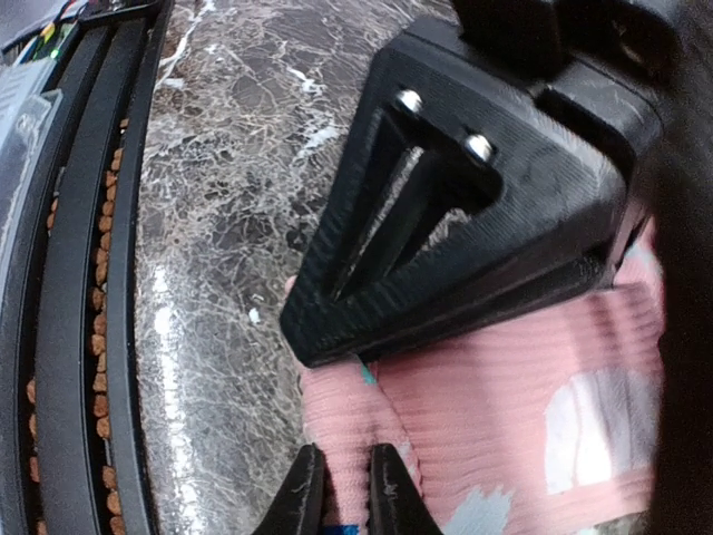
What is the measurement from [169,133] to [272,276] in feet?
0.302

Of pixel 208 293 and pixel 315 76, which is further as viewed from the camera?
pixel 315 76

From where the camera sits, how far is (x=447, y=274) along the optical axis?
2.63 inches

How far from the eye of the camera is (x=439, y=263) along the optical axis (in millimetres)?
68

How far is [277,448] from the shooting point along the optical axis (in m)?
0.102

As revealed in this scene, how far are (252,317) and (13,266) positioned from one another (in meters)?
0.104

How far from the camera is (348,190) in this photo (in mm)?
84

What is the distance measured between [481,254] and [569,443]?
0.299ft

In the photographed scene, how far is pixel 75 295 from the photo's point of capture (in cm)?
11.4

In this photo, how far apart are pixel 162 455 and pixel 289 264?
0.076 meters

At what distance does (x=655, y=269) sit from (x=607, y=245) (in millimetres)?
98

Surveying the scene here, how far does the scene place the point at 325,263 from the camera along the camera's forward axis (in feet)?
0.286

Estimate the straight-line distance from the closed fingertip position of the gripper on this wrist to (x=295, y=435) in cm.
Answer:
1.9

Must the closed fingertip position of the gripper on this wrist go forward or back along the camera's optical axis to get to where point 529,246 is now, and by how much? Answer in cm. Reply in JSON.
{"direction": "back", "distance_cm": 3.7}

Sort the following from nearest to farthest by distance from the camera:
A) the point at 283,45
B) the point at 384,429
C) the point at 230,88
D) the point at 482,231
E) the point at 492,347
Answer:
the point at 482,231 < the point at 384,429 < the point at 492,347 < the point at 230,88 < the point at 283,45

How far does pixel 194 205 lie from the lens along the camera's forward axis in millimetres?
140

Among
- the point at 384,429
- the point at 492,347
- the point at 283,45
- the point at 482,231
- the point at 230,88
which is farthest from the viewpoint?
the point at 283,45

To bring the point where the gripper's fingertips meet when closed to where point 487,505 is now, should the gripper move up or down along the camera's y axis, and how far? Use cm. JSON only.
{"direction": "down", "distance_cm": 1.7}

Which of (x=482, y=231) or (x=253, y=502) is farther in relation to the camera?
(x=253, y=502)

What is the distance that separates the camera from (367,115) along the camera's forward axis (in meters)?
0.081

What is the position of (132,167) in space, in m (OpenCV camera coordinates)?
(-0.094, -0.044, 0.145)

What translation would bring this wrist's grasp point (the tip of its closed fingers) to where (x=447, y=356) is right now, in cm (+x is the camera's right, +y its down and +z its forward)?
(3.1, -2.5, 2.0)

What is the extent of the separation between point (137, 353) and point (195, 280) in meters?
0.032

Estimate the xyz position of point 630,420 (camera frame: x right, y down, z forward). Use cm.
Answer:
(10.5, 5.6, 10.7)

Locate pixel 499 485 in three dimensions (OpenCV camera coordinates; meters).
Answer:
(0.046, 0.065, 0.096)

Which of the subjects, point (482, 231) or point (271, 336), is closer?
point (482, 231)

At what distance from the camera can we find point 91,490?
8.4 centimetres
